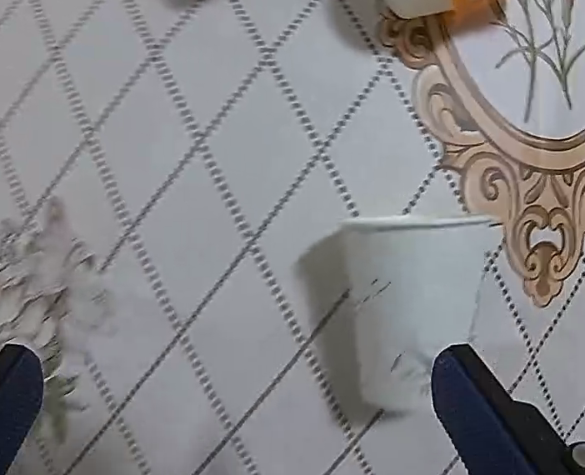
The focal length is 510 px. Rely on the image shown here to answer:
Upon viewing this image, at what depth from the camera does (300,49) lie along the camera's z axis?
280 mm

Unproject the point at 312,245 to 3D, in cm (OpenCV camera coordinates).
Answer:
(1.1, 0.4, 27.4)

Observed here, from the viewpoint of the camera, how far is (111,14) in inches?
11.07

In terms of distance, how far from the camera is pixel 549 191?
0.899 feet

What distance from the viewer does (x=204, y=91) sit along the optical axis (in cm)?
27.8

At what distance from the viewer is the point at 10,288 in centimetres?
27.2

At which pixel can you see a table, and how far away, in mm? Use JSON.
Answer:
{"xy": [198, 104], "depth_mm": 278}

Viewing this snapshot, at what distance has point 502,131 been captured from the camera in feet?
0.91

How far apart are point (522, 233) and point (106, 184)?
23.9 cm

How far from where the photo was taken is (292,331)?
271 millimetres

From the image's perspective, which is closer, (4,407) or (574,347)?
(4,407)

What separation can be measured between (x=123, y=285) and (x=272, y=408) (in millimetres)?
106

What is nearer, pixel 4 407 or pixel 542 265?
pixel 4 407

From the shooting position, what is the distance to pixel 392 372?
0.22 metres

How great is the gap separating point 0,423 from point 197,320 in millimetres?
187

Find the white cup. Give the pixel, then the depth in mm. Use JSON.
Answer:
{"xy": [407, 304], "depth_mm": 213}

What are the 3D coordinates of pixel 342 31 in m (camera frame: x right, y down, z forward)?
(0.031, -0.119, 0.280)

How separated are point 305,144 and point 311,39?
6.3 centimetres

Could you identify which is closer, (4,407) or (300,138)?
(4,407)
